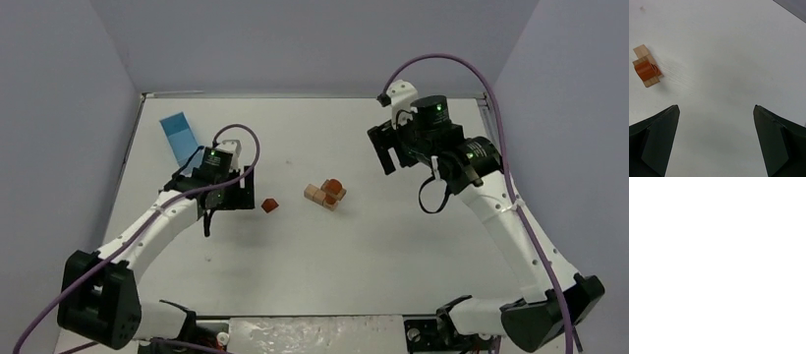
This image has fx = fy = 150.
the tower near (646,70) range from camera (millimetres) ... 285
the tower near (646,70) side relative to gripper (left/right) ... left
